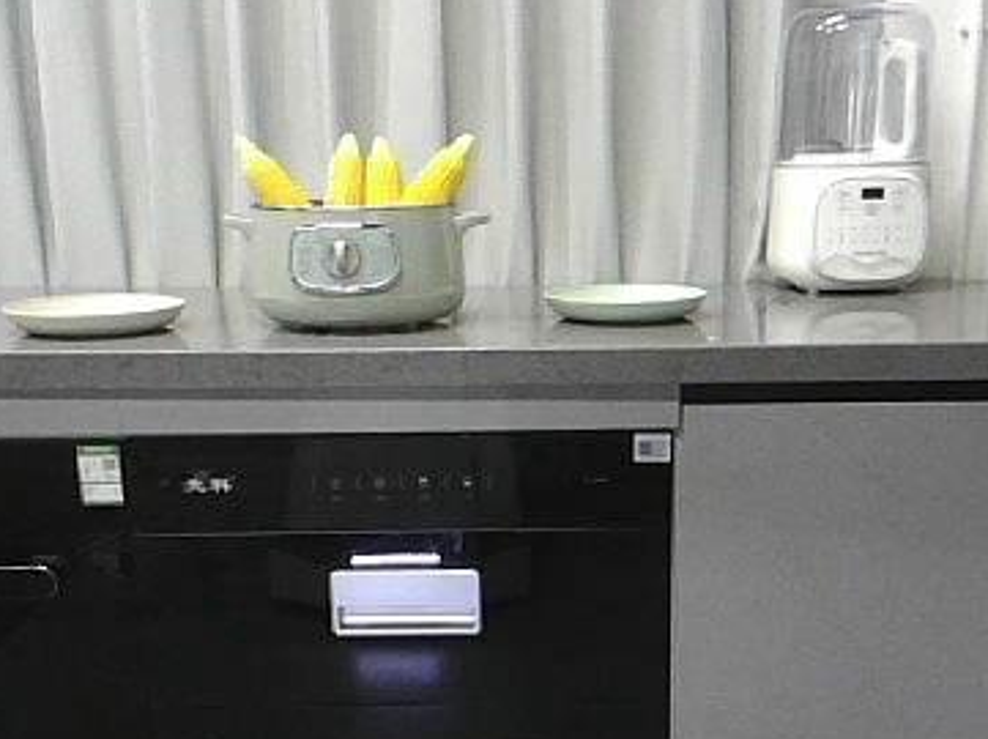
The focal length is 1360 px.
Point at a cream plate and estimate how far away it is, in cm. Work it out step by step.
Position in the image: (119, 318)
Edges: (6, 314), (176, 314)
Apparent size = 176 − 6 = 170 px
Actual size ≈ 17.5 cm
Distance from the camera = focal length × actual size / apparent size = 1360 × 17.5 / 170 = 140.0 cm
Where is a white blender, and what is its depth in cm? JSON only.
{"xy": [847, 223], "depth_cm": 174.2}
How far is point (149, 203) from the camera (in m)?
1.942
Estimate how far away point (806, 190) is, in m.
1.756
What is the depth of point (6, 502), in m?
1.429
